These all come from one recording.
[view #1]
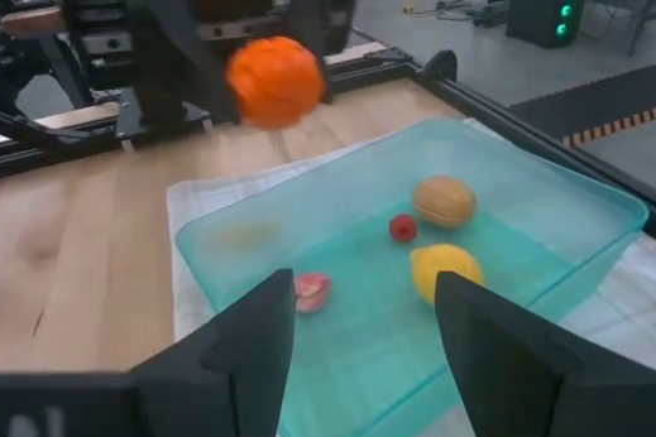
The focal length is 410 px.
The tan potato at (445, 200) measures 2 inches across.
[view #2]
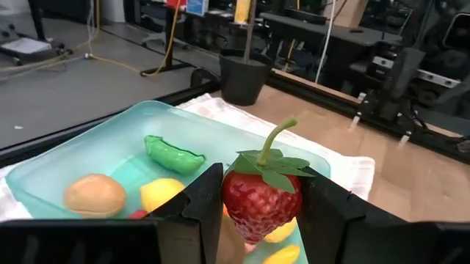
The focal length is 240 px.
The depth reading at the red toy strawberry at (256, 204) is 3 inches.
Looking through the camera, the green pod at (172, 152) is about 12 inches away.
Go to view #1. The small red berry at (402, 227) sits 13 inches from the camera.
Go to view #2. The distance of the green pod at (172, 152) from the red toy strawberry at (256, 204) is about 9 inches.
